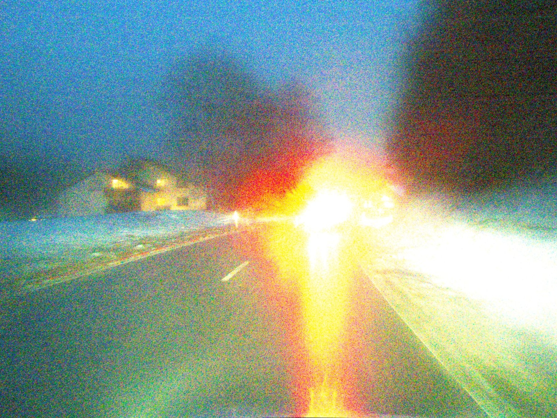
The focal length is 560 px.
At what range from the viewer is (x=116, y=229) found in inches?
894

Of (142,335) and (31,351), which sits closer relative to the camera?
(31,351)

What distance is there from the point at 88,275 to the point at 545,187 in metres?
11.1

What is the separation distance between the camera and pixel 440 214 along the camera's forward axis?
21153 mm

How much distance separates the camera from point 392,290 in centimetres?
1025

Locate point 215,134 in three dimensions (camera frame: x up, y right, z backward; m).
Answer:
(7.23, -6.41, -57.86)

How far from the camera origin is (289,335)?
6.86 meters

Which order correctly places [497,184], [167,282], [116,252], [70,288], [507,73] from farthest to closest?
1. [497,184]
2. [507,73]
3. [116,252]
4. [167,282]
5. [70,288]

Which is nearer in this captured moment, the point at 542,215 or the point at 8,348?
the point at 8,348

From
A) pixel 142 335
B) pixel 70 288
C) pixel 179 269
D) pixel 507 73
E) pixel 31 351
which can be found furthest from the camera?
pixel 507 73

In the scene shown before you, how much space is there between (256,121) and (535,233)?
137 ft

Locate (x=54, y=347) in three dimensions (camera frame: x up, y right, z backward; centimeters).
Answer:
(-142, -240, -618)

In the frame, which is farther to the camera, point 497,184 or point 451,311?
point 497,184

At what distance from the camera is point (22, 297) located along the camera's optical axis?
9.50 metres

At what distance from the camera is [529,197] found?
13.7 meters

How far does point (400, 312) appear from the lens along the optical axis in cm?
834

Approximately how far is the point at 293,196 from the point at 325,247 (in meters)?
33.1

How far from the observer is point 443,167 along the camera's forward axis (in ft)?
101

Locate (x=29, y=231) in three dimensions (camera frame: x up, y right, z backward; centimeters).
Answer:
(-66, -792, -1829)

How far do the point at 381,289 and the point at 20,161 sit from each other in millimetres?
48358

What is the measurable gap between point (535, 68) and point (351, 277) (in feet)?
27.9

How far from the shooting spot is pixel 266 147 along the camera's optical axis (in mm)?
52546

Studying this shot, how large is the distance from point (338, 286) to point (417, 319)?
2.94m
